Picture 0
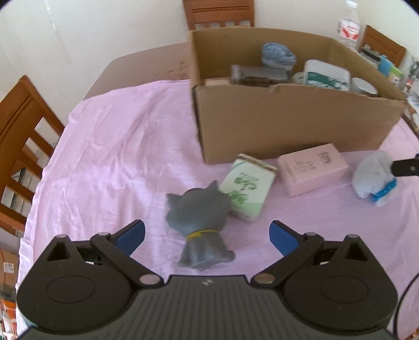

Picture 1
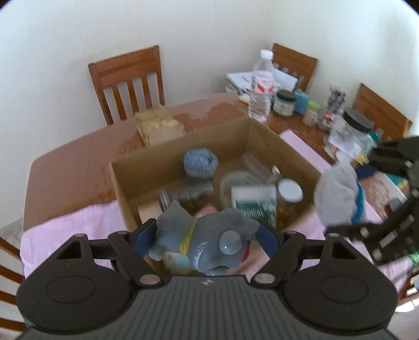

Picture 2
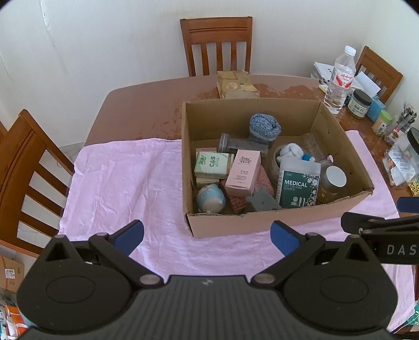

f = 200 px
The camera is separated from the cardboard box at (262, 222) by 243 mm.
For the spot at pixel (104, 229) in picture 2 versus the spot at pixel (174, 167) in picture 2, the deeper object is the spot at pixel (174, 167) in picture 2.
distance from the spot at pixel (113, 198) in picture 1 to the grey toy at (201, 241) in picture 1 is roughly 307 mm
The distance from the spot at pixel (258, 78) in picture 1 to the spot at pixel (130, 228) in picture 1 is 469 mm.
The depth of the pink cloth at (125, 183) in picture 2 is 356 mm.
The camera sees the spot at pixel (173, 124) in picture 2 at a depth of 454 mm.
